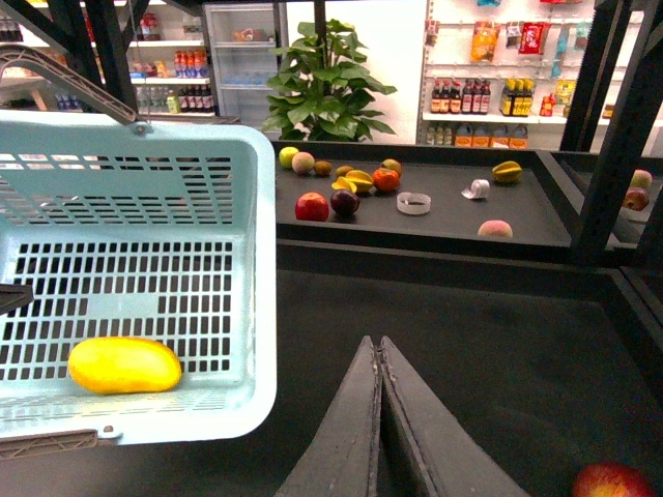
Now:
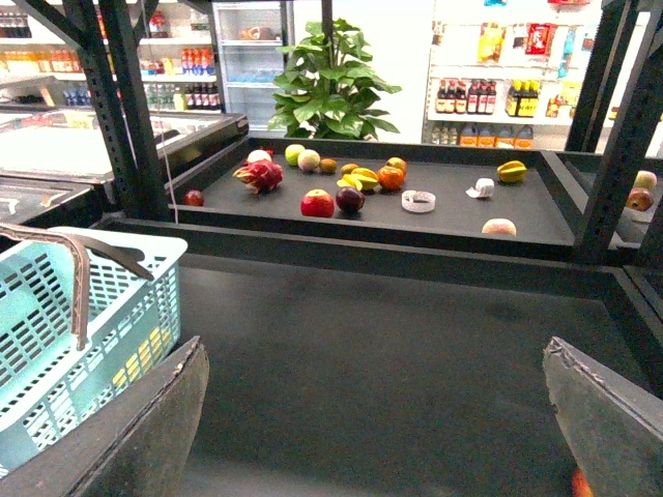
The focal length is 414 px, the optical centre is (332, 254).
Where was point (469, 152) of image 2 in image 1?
[464, 153]
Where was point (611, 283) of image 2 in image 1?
[608, 284]
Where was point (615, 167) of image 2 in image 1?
[611, 167]
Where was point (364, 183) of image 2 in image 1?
[358, 186]
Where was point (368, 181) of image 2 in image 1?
[362, 183]
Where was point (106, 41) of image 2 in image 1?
[93, 45]
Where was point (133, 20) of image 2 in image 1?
[121, 23]
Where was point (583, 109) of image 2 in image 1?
[578, 107]
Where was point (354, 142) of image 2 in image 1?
[349, 143]
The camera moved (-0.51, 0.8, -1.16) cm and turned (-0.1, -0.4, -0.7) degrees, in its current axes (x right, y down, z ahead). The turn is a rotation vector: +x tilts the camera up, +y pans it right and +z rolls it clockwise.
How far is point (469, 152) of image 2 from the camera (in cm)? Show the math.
In image 1: (464, 153)
Lens distortion: small
Corrected for the turn = (464, 153) rotated by (0.1, 0.4, 0.7) degrees = (468, 154)
Parallax in y = 154 - 152 = 2 px, too small to triangulate
Depth ≈ 149.6 cm
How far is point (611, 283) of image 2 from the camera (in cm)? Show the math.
In image 1: (608, 284)
Lens distortion: small
Corrected for the turn = (608, 284) rotated by (0.1, 0.4, 0.7) degrees = (612, 287)
Parallax in y = 287 - 283 = 4 px, too small to triangulate
Depth ≈ 77.4 cm
